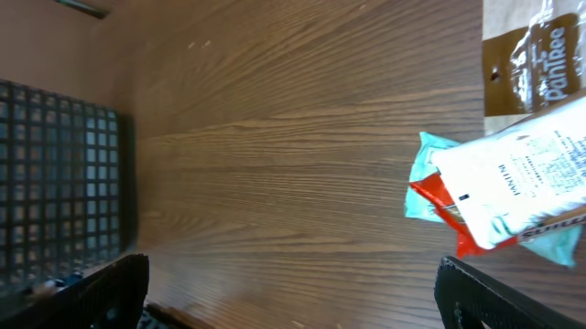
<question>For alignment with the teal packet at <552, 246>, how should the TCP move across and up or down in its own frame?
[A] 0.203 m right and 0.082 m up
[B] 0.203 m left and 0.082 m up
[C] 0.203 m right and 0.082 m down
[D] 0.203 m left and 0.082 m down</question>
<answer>C</answer>
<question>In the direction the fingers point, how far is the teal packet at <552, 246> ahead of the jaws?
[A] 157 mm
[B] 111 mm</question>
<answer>B</answer>
